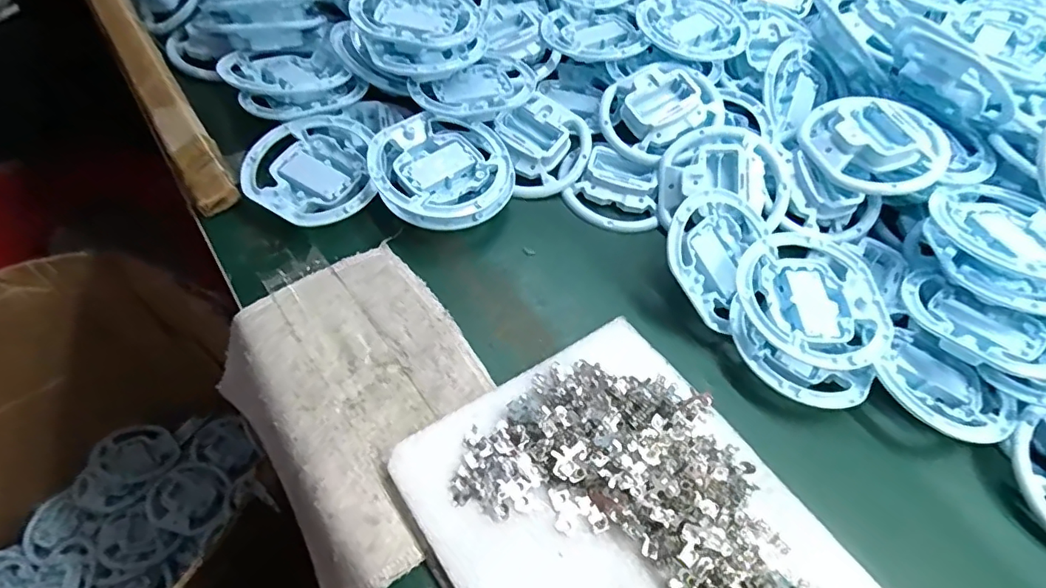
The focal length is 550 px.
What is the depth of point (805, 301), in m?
0.368
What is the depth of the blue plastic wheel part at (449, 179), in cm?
41.6
